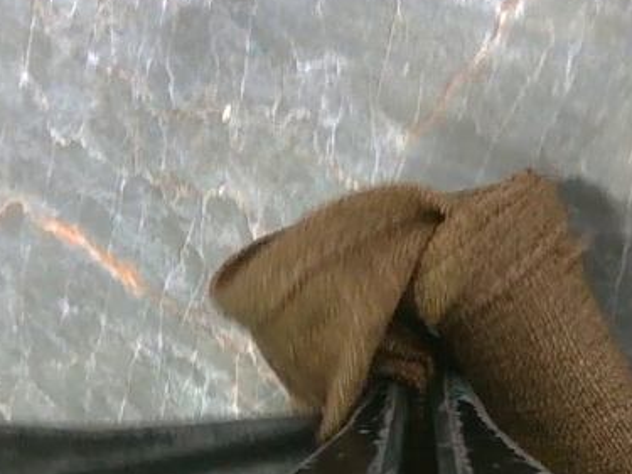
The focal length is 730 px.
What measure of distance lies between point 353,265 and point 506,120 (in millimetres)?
48

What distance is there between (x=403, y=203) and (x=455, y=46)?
0.151 feet

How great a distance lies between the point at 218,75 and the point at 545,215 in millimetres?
111

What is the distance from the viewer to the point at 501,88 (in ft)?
0.49

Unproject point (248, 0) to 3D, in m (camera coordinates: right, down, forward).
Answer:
(-0.016, -0.060, 0.196)

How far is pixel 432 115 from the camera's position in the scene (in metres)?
0.16

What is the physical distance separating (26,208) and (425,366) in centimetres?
18.6

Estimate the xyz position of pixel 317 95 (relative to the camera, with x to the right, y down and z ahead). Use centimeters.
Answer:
(0.1, -3.4, 18.2)

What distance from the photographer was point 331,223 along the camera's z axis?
13.3 cm

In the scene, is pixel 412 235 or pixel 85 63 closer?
pixel 412 235

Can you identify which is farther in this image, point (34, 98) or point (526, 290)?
point (34, 98)

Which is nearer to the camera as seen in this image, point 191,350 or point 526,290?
point 526,290

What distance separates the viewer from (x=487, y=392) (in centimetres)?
12.6

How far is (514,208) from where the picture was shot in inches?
4.88

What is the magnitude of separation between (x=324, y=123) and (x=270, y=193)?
0.03 m

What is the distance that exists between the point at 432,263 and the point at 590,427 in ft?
0.13

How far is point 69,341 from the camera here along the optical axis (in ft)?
0.85

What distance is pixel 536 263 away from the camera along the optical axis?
0.12 m

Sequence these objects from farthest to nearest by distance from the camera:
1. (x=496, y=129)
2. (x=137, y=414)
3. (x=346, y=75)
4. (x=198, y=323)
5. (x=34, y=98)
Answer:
(x=34, y=98), (x=137, y=414), (x=198, y=323), (x=346, y=75), (x=496, y=129)

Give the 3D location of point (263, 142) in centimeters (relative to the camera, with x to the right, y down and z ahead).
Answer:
(-1.2, -2.4, 19.5)

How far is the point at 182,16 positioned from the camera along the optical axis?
0.699 ft

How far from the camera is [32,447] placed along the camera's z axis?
10.5 cm

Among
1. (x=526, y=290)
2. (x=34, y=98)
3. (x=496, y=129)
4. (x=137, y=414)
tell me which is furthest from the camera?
(x=34, y=98)
